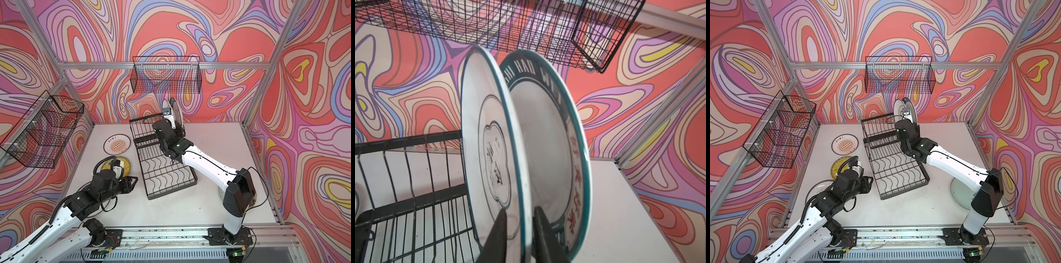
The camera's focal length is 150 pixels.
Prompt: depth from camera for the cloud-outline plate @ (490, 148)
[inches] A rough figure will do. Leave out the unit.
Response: 6

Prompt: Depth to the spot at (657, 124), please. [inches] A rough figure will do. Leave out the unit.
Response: 22

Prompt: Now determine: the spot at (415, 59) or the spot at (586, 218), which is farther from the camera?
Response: spot at (415, 59)

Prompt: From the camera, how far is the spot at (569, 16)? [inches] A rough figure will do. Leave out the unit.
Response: 13

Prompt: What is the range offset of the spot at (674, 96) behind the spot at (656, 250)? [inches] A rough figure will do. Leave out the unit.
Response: 3

